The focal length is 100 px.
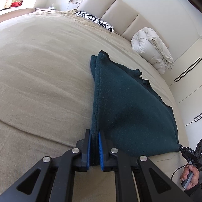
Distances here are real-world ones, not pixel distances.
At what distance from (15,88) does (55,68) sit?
0.077 metres

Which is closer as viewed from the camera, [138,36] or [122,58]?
[122,58]

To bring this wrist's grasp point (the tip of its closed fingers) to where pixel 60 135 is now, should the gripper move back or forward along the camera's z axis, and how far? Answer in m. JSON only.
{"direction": "back", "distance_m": 0.032}

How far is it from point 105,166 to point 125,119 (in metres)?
0.117

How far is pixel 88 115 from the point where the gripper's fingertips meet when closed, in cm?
2.5

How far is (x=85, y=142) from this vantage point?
0.089 meters

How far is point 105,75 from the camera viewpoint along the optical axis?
0.202 metres

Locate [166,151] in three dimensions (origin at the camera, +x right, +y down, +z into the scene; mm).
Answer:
(218, 156, 225)

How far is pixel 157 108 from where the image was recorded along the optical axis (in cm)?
29.7

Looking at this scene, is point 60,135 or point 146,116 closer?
point 60,135

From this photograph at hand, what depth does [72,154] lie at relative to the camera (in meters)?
0.068

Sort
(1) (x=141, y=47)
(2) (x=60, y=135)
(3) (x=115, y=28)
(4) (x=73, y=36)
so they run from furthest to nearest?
1. (3) (x=115, y=28)
2. (1) (x=141, y=47)
3. (4) (x=73, y=36)
4. (2) (x=60, y=135)

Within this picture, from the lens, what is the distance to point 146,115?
223 mm

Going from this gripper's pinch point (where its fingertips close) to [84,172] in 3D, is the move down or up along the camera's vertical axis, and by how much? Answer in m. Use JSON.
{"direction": "down", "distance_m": 0.038}

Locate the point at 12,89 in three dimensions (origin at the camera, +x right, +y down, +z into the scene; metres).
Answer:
(-0.111, -0.017, 0.081)

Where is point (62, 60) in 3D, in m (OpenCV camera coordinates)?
(-0.074, -0.082, 0.167)

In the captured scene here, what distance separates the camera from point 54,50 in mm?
169

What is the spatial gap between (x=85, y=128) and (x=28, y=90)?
9.2 cm

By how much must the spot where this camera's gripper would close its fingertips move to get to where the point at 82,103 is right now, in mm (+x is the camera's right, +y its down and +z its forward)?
(-16, -40, 12)

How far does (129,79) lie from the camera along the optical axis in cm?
26.3

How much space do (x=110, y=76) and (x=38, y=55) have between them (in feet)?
0.524

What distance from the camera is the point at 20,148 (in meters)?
0.059

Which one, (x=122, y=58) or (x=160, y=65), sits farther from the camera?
(x=160, y=65)

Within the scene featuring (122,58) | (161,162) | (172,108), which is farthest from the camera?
(172,108)

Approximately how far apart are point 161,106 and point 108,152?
14.22 inches

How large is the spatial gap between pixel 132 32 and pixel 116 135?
1.746 metres

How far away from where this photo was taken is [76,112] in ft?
0.408
